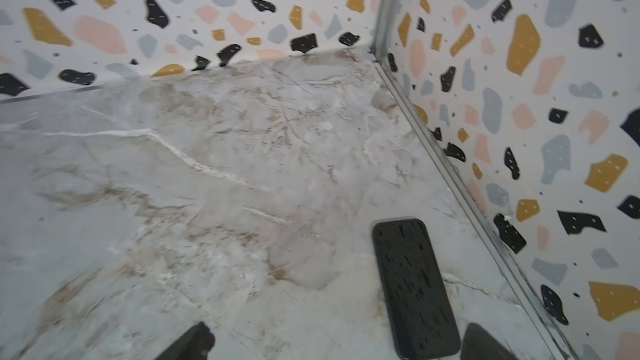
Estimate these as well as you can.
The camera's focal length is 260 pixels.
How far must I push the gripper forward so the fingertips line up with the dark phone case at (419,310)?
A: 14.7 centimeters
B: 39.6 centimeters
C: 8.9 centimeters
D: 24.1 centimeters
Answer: A
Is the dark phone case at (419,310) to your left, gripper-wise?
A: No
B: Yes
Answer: A
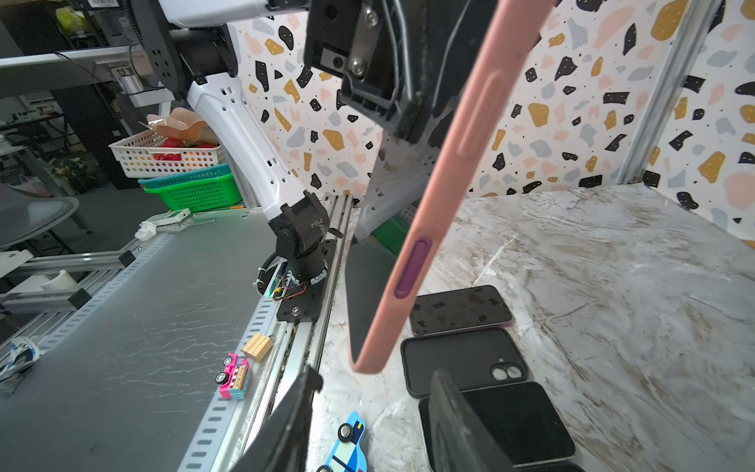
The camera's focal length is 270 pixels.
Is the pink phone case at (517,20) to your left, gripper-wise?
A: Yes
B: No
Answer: B
